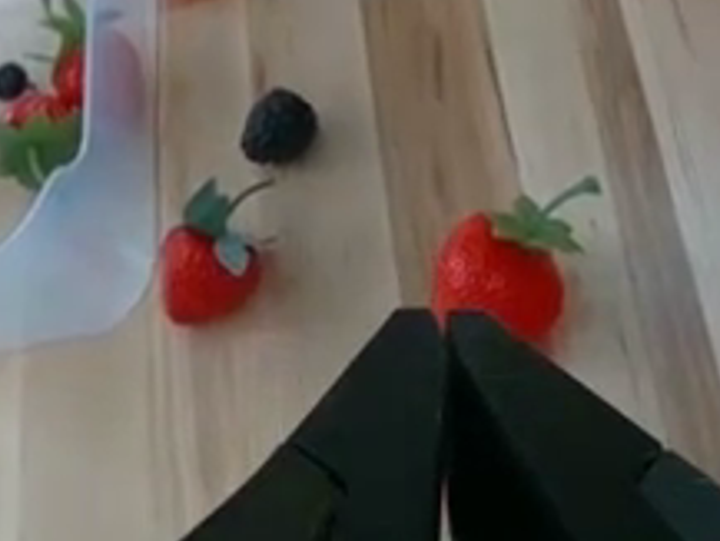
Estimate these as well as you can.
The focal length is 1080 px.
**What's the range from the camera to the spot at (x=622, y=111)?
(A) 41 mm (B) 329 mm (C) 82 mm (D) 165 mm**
B

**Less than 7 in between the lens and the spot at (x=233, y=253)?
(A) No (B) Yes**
A

